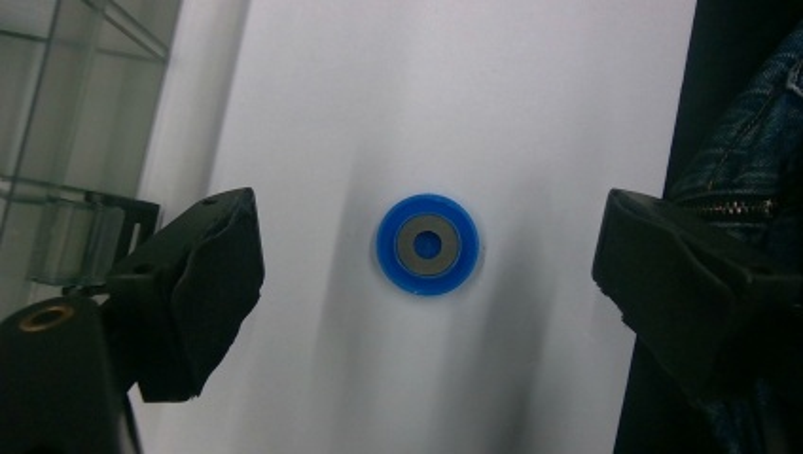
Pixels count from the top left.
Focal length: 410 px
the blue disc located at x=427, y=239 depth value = 12.2 cm
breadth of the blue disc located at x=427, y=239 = 3.0 cm
